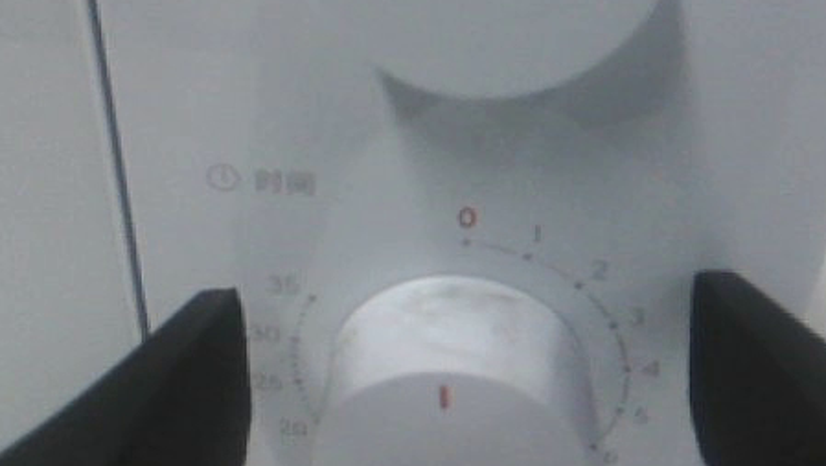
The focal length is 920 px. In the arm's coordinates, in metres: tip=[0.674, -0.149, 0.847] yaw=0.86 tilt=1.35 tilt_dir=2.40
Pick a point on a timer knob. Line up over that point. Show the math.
Timer knob: at (447, 402)
Where the gripper would land: (459, 341)
Gap right in the image ≈ -0.002 m
Gap up in the image ≈ -0.008 m
Image right, in the arm's axes = (cos(yaw), sin(yaw)) = (cos(0.86), sin(0.86)) = (0.652, 0.758)
Image up, in the arm's axes = (-sin(yaw), cos(yaw)) = (-0.758, 0.652)
Move = gap right × image right + gap up × image up = -0.002 × (0.652, 0.758) + (-0.008) × (-0.758, 0.652) = (0.005, -0.007) m
New position = tip + move = (0.674, -0.149) + (0.005, -0.007) = (0.679, -0.156) m
Length of the move = √(0.005² + (-0.007)²) = 0.009 m
Lined up already (within 0.02 m)? 0.009 < 0.02, so yes
